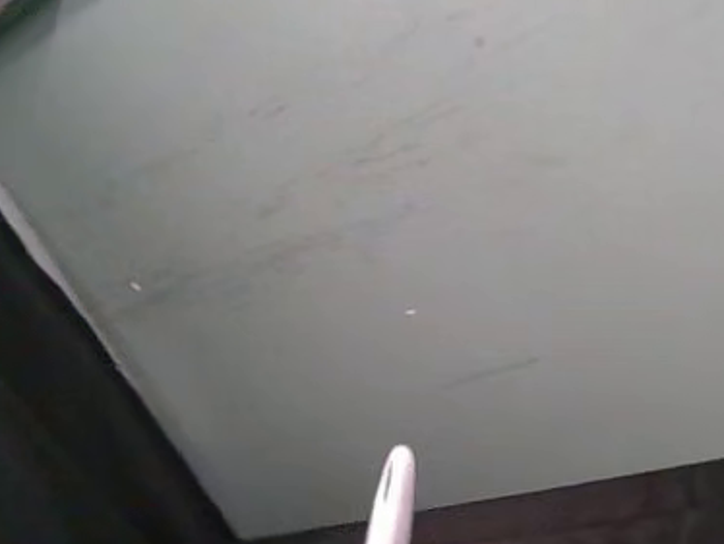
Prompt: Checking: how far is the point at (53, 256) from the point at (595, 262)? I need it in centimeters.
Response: The distance is about 65.8 cm.

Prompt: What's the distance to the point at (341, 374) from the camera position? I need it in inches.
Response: Approximately 34.3 in.

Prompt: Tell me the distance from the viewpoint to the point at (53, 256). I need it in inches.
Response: About 38.5 in from the camera.

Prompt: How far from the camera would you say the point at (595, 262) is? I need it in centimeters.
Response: 69.9 cm, roughly.

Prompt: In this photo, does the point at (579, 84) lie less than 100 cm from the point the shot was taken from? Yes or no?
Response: Yes.

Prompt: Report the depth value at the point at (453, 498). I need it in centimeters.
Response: I'd estimate 87.8 cm.

